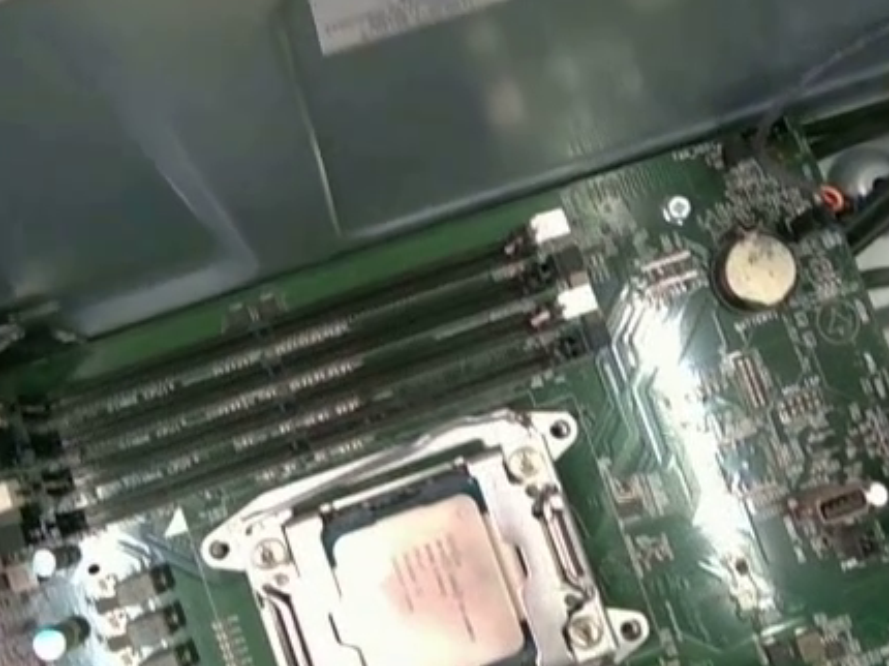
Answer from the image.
Input: What depth does the camera see the silvery cpu cover at 563,551 at?
1) 211 mm
2) 456 mm
Output: 1
Input: How much is the width of the coin battery at 753,267?
1) 35 mm
2) 24 mm
Output: 2
Input: How far would I have to move to get from the silvery cpu cover at 563,551 to the coin battery at 753,267 in a straight line?
1) 196 mm
2) 92 mm
Output: 2
